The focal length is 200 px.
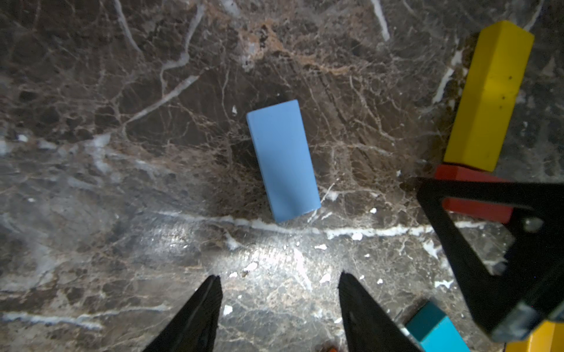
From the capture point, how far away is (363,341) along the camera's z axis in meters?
0.069

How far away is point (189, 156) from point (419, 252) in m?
0.180

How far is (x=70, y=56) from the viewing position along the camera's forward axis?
98mm

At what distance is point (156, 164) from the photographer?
111 millimetres

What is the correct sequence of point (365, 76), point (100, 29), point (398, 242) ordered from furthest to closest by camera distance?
point (398, 242) → point (365, 76) → point (100, 29)

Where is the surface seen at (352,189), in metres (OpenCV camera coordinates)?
(0.051, 0.012, 0.137)

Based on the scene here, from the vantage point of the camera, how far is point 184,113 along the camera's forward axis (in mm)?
111

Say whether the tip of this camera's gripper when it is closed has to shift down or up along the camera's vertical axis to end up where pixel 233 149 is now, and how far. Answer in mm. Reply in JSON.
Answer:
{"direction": "up", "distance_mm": 62}

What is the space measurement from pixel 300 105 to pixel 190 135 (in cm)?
6.7

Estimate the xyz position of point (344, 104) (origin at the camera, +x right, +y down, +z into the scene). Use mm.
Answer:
(43, -41, 128)

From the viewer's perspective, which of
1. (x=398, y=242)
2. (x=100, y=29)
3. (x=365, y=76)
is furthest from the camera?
(x=398, y=242)

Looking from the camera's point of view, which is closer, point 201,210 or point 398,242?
point 201,210

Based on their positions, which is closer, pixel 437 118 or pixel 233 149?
pixel 233 149

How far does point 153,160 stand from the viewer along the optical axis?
0.363 ft

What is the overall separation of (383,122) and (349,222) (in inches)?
2.70

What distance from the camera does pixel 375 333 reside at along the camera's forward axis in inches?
2.38

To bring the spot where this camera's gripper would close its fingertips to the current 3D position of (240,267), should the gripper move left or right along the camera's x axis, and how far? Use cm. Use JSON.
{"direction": "left", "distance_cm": 2.4}

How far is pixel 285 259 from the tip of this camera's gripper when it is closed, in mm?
39

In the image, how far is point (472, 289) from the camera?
0.272 feet

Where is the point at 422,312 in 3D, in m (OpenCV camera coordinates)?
(0.116, 0.106, 0.158)

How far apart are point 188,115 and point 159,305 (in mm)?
109

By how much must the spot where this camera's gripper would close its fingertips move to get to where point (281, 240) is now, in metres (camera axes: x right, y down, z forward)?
(0.002, -0.007, 0.036)

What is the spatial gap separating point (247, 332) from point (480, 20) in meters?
0.261

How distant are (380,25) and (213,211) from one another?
0.500 ft

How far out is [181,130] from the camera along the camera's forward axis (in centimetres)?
11.2

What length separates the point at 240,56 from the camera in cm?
11.3
